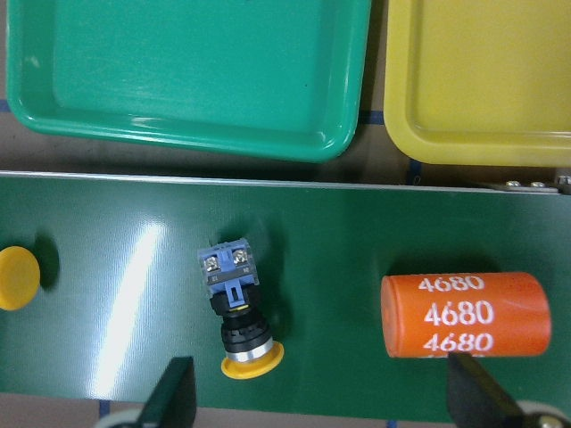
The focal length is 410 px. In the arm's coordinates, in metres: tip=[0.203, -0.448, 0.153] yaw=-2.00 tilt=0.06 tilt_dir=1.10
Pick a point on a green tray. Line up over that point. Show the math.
Green tray: pixel (256, 78)
Where the gripper would land: (317, 293)
Gap right in the image ≈ -0.043 m
Gap up in the image ≈ 0.146 m
Image right, in the arm's axes = (cos(yaw), sin(yaw)) = (cos(-2.00), sin(-2.00)) = (-0.416, -0.909)
Image up, in the arm's axes = (-sin(yaw), cos(yaw)) = (0.909, -0.416)
Move = gap right * image right + gap up * image up = -0.043 * (-0.416, -0.909) + 0.146 * (0.909, -0.416) = (0.151, -0.022) m
Target = tip + move = (0.203, -0.448) + (0.151, -0.022) = (0.354, -0.470) m
Distance to move = sqrt(0.151^2 + (-0.022)^2) = 0.153 m
Lined up before moving (within 0.02 m)? 0.153 >= 0.02, so no
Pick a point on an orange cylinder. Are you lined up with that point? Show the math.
Orange cylinder: pixel (478, 314)
Where the gripper would land: (317, 293)
Gap right in the image ≈ 0.081 m
Gap up in the image ≈ 0.003 m
Image right, in the arm's axes = (cos(yaw), sin(yaw)) = (cos(-2.00), sin(-2.00)) = (-0.416, -0.909)
Image up, in the arm's axes = (-sin(yaw), cos(yaw)) = (0.909, -0.416)
Move = gap right * image right + gap up * image up = 0.081 * (-0.416, -0.909) + 0.003 * (0.909, -0.416) = (-0.031, -0.075) m
Target = tip + move = (0.203, -0.448) + (-0.031, -0.075) = (0.172, -0.523) m
Distance to move = sqrt((-0.031)^2 + (-0.075)^2) = 0.081 m
Lined up (within 0.02 m)? 0.081 >= 0.02, so no
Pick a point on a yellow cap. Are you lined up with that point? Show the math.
Yellow cap: pixel (19, 263)
Where the gripper would land: (317, 293)
Gap right in the image ≈ -0.180 m
Gap up in the image ≈ 0.023 m
Image right, in the arm's axes = (cos(yaw), sin(yaw)) = (cos(-2.00), sin(-2.00)) = (-0.416, -0.909)
Image up, in the arm's axes = (-sin(yaw), cos(yaw)) = (0.909, -0.416)
Move = gap right * image right + gap up * image up = -0.180 * (-0.416, -0.909) + 0.023 * (0.909, -0.416) = (0.096, 0.154) m
Target = tip + move = (0.203, -0.448) + (0.096, 0.154) = (0.299, -0.294) m
Distance to move = sqrt(0.096^2 + 0.154^2) = 0.181 m
Lined up (within 0.02 m)? 0.181 >= 0.02, so no
